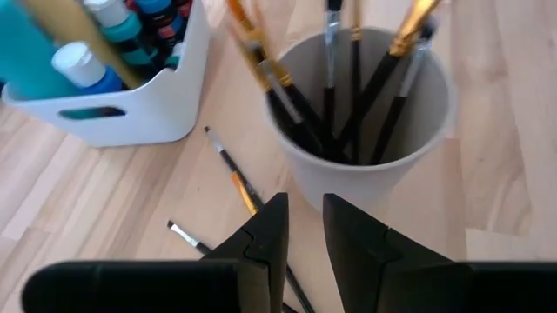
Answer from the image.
[request] sideways move needed to align with the white bin located at (130, 122) in mm?
[reply] Left by 143 mm.
[request] If the end effector travels 90 mm straight along where it's pointed, does it stop short of the white bin located at (130, 122)?
[reply] Yep.
